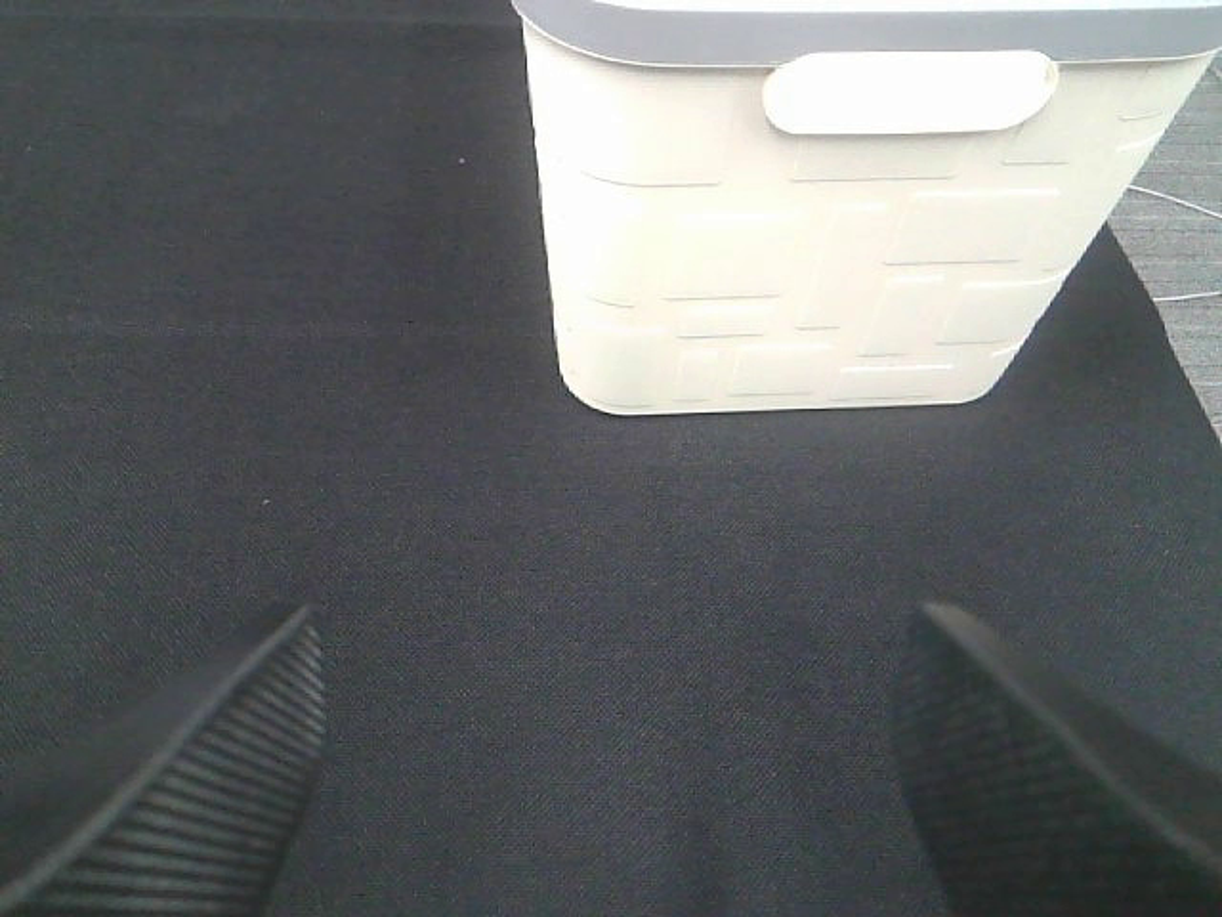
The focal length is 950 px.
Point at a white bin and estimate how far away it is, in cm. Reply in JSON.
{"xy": [820, 211], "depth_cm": 31.8}
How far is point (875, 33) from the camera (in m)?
0.264
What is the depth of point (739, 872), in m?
0.303
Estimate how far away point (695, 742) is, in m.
0.327
